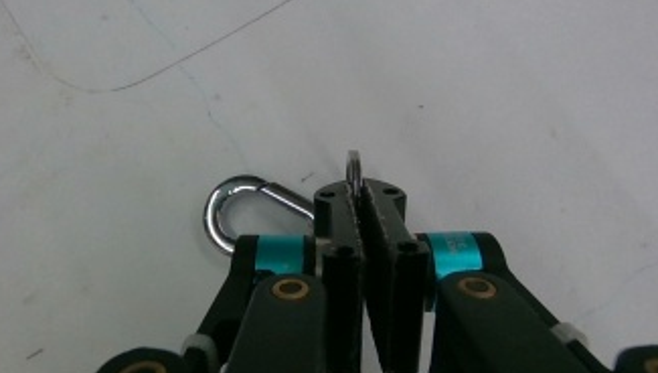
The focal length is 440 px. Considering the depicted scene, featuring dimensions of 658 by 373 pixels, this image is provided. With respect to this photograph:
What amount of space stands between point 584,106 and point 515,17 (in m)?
0.036

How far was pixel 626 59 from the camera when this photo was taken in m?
0.143

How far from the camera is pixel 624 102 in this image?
0.138 meters

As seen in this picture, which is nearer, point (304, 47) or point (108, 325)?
point (108, 325)

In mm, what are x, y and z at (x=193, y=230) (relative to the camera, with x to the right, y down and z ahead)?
(-39, 12, 124)

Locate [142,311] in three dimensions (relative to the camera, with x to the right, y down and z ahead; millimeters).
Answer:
(-51, 34, 117)

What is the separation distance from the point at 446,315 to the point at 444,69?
3.68 inches

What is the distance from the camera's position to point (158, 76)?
0.138 meters

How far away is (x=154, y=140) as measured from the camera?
0.132 m

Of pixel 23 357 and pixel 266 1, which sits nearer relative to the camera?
pixel 23 357

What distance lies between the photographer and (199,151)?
13.1 centimetres

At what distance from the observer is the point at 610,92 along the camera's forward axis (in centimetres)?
13.9

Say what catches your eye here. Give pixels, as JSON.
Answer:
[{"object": "metal keyring", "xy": [245, 209]}]

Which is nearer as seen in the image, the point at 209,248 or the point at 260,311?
the point at 260,311

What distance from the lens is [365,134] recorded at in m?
0.134

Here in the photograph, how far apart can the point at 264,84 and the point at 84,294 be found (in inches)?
3.19

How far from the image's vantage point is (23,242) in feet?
0.399

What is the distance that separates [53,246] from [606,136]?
16.5 centimetres
